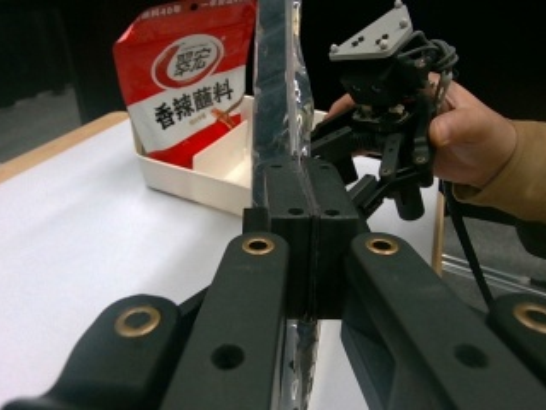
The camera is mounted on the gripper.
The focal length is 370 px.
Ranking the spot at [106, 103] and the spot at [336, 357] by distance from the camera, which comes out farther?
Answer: The spot at [106, 103].
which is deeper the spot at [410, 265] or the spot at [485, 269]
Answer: The spot at [485, 269].
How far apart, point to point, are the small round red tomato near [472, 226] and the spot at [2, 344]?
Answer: I can't tell, because I don't see any small round red tomato.
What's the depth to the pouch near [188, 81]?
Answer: Roughly 0.413 metres.
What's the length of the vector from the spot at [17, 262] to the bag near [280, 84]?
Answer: Roughly 0.342 metres.
